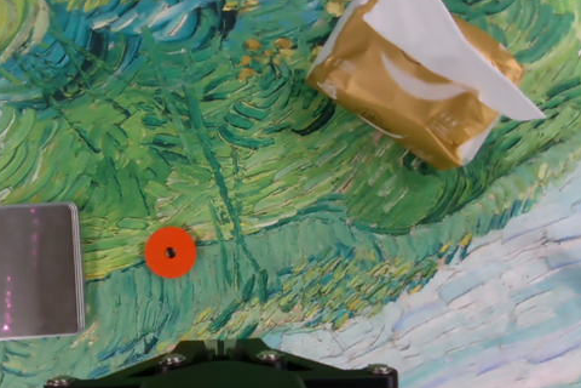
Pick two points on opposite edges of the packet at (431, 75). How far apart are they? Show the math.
Physical size: about 13.3 cm
Edge pixels: (342, 16), (496, 118)
Size in pixels = sqrt((496 - 342)^2 + (118 - 16)^2) = 185 px
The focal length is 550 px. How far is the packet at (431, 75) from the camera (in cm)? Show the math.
Distance from the camera = focal length * physical size / size in pixels = 550 * 13.3 / 185 = 39.5 cm
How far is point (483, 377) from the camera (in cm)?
44.9
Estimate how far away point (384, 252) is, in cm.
44.4
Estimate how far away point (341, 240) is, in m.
0.442
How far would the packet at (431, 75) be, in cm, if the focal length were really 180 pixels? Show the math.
Distance from the camera = focal length * physical size / size in pixels = 180 * 13.3 / 185 = 12.9 cm
